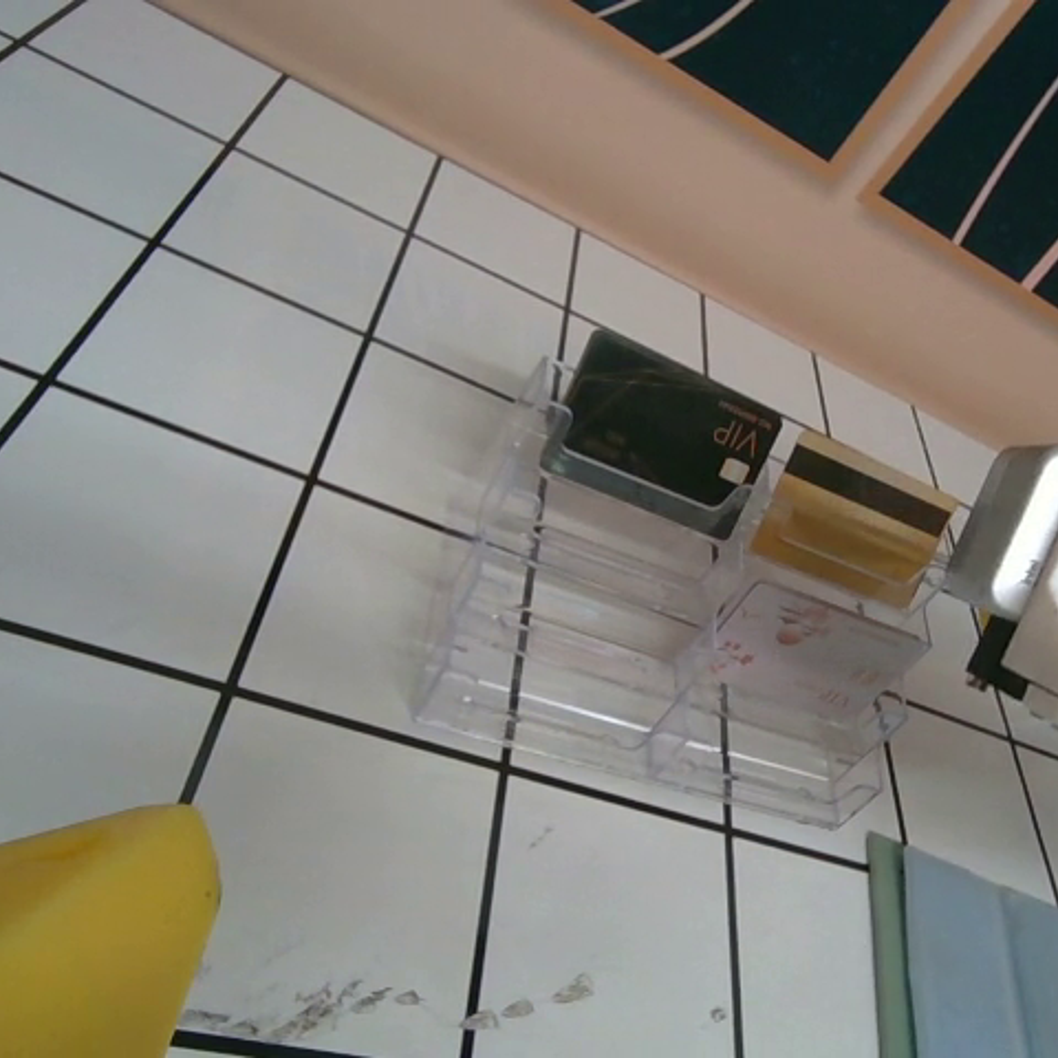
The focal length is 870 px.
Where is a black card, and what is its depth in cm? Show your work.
Position in the image: (651, 419)
Edges: (567, 395), (754, 475)
Size in pixels = √((754 − 567)² + (475 − 395)²) = 203 px
True size ≈ 8.1 cm
Distance from the camera = focal length × true size ÷ size in pixels = 870 × 8.1 ÷ 203 = 34.7 cm
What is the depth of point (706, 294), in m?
0.625
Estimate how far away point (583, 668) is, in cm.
36.7
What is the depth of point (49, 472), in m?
0.299
